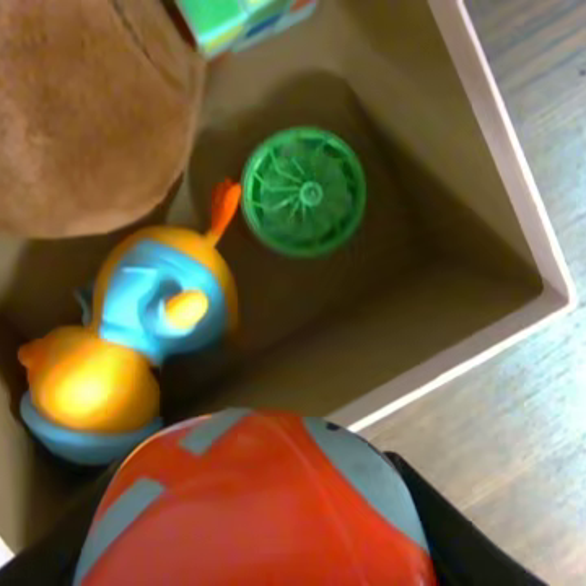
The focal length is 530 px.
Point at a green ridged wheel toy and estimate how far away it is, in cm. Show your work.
Position in the image: (305, 173)
Opposite edges: (304, 127), (304, 256)
Apparent size = 256 - 127 = 129 px
Physical size: about 5.1 cm
Depth = focal length * physical size / apparent size = 530 * 5.1 / 129 = 21.0 cm
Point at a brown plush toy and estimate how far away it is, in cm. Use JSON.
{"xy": [20, 121], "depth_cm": 14.2}
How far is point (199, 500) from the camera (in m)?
0.07
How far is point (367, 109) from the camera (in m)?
0.23
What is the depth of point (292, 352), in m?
0.23
